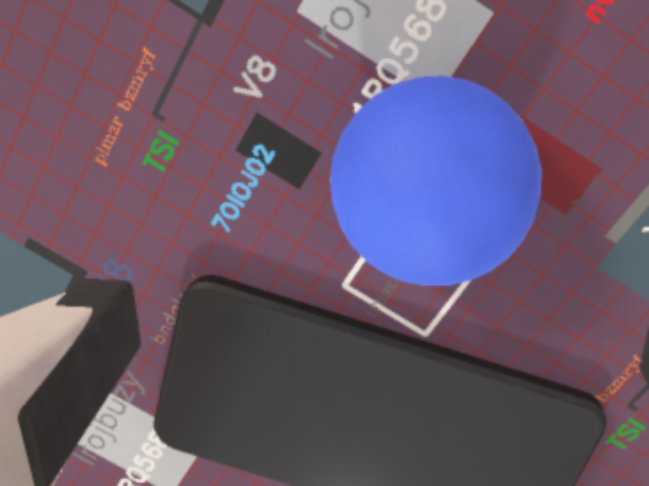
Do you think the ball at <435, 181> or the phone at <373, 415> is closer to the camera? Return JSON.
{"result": "ball"}

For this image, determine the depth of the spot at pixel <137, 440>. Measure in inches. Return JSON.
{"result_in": 9.6}

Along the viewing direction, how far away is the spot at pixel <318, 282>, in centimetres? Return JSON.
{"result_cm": 20.6}

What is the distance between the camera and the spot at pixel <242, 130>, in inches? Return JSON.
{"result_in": 7.5}

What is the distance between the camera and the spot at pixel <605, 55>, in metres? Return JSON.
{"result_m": 0.166}

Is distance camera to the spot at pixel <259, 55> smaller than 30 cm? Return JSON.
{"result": true}

